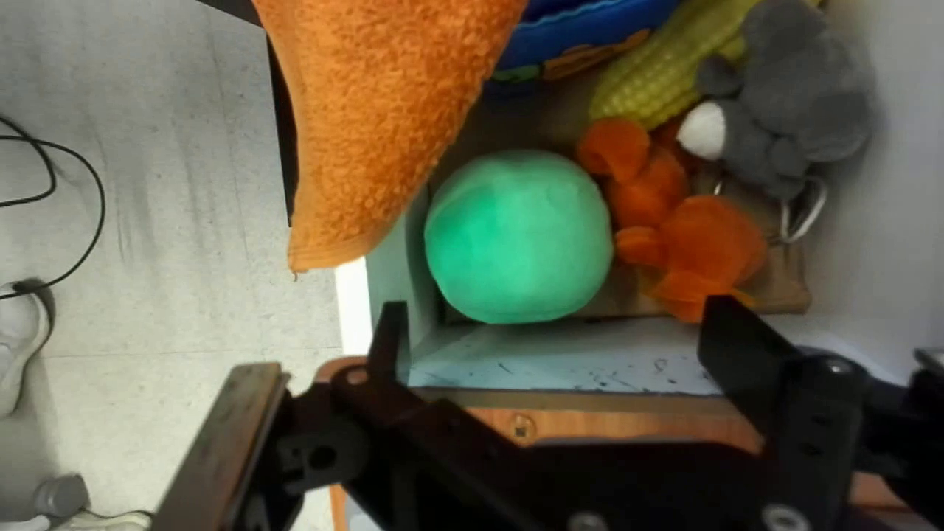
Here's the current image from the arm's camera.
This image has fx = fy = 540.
- Tell me the width of the green plush toy in the real world. [meters]
- 0.067m
- Give me the depth of the green plush toy. [meters]
- Maybe 0.176m.
- Which is closer to where the photo was taken from, the sink or the orange cloth?
- Closer: the orange cloth
